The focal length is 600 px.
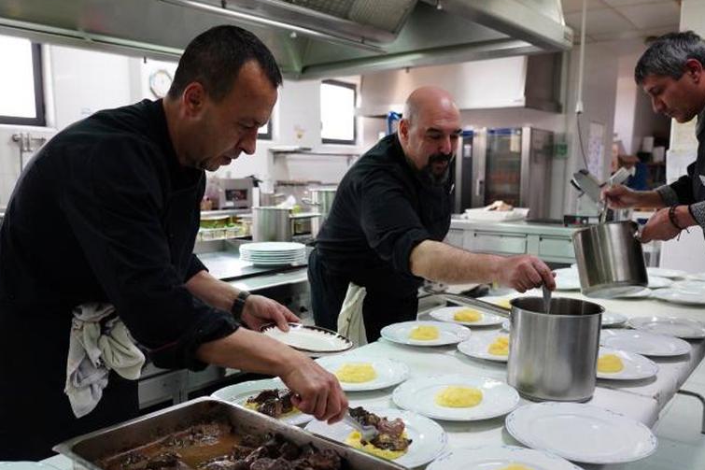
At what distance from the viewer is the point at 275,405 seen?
1356mm

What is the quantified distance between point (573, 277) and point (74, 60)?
4220mm

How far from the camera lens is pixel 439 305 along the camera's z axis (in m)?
3.83

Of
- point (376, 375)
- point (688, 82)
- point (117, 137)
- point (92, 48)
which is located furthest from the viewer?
point (92, 48)

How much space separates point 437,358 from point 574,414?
549 mm

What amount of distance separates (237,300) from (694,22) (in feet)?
19.6

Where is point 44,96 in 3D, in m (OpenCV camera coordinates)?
(-2.49, -1.10, 4.96)

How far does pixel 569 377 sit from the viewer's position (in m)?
1.42

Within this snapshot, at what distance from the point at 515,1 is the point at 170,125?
66.9 inches

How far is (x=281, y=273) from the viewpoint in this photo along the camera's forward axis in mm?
2966

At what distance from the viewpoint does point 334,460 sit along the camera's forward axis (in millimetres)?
1000

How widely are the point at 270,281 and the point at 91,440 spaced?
68.1 inches

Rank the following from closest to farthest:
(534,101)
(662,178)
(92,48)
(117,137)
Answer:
(117,137) → (92,48) → (534,101) → (662,178)

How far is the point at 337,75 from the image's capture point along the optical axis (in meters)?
3.30

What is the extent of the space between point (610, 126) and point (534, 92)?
86.2 inches

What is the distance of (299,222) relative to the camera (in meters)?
3.79

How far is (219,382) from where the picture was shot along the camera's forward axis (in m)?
2.59

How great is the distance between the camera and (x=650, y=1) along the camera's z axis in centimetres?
600

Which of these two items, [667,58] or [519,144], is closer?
[667,58]

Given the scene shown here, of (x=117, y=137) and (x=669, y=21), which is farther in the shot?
(x=669, y=21)

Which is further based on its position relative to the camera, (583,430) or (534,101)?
(534,101)

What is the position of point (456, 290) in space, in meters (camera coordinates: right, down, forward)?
(0.64, 0.35, 3.69)

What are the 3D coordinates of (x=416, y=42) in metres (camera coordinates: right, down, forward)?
(0.31, -0.91, 2.97)
